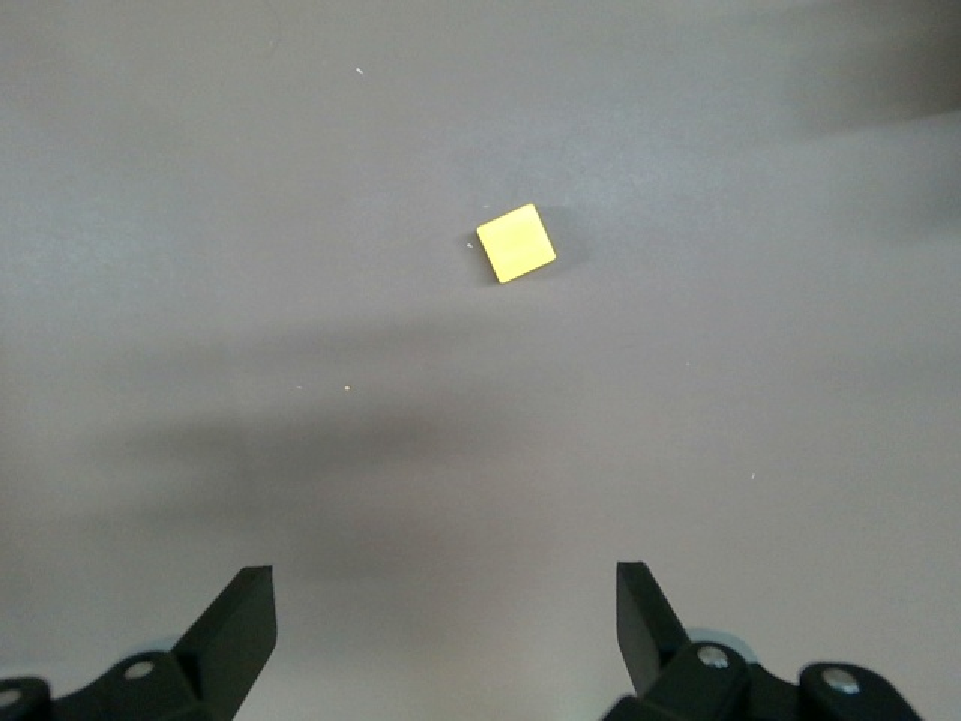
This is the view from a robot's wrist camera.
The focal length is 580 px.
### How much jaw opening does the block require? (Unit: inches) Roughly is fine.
~2 inches.

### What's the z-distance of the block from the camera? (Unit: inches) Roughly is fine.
~18 inches.

